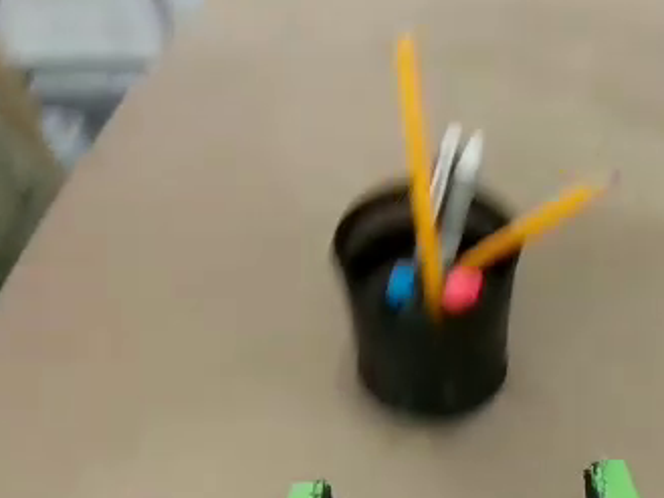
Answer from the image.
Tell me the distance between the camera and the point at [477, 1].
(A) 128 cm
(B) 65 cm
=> B
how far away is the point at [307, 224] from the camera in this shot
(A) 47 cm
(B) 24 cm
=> A
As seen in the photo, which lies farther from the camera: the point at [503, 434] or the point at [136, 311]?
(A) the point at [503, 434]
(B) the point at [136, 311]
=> B
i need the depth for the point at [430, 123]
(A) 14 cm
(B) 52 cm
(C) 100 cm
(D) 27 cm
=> B
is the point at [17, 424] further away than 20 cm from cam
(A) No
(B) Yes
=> B
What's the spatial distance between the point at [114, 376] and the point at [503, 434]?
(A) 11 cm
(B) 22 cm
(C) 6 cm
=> B
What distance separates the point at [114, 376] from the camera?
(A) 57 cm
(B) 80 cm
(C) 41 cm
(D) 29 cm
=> C
